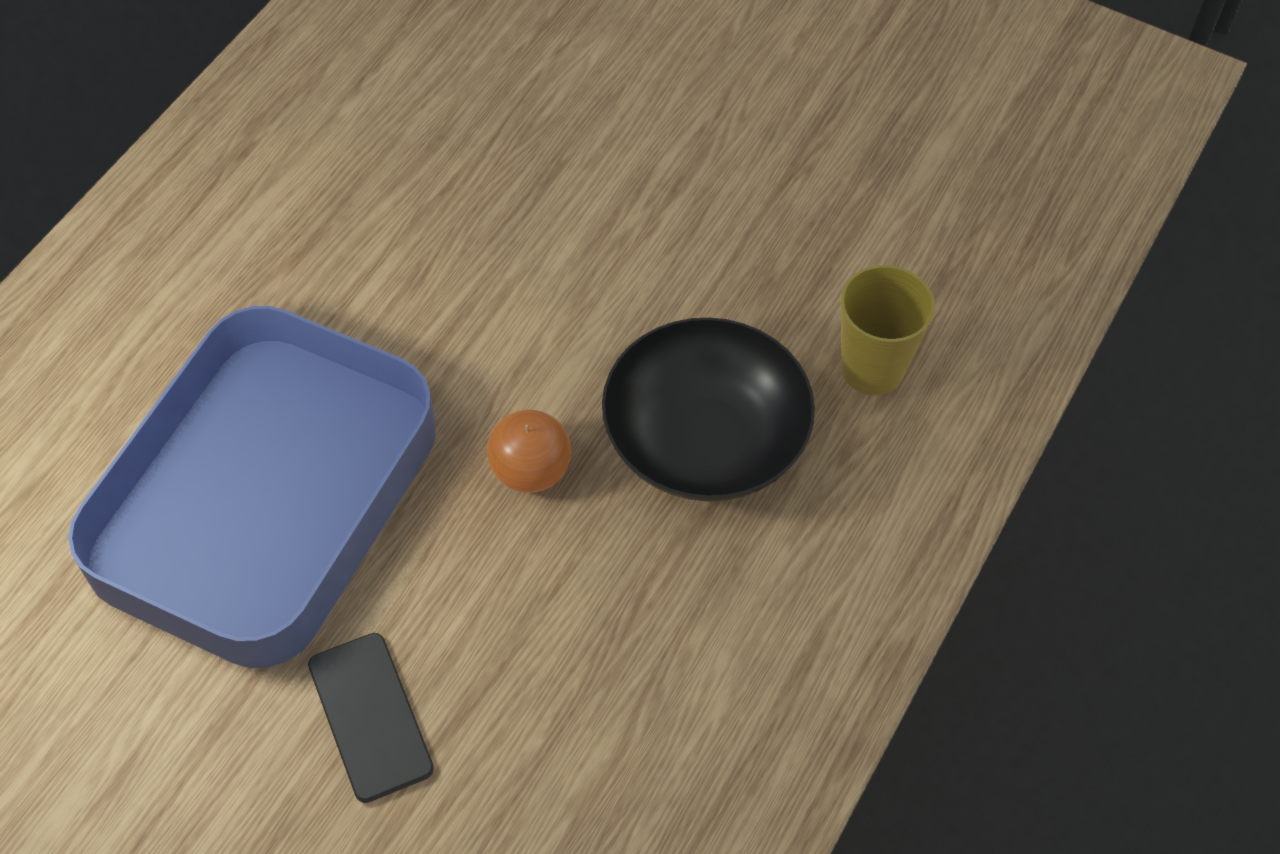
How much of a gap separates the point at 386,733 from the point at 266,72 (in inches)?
31.14

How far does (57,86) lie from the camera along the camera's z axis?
2790mm

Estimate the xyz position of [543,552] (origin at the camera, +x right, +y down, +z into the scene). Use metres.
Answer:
(-0.089, 0.116, 1.579)

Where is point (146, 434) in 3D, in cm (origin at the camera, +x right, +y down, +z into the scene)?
(-45.8, 0.7, 159.1)

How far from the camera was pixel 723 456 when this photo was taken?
1629mm

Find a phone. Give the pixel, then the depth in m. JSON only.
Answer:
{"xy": [370, 717], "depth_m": 1.485}

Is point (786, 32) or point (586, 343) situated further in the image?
point (786, 32)

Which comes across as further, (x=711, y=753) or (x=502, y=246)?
(x=502, y=246)

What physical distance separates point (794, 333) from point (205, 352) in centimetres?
57.3

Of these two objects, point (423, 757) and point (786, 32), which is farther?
point (786, 32)

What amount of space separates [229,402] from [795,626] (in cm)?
58.5

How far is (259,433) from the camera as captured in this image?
1639mm

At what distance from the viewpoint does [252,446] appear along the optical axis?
1631mm

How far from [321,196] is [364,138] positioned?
0.088 meters

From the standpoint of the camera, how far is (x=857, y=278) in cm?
161.0

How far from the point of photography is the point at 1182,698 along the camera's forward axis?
2.256 m

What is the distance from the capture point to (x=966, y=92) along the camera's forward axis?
6.155 ft

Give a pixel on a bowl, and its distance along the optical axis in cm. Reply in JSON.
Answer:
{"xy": [708, 409], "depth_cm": 165.6}

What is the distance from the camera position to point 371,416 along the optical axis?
165.0 cm
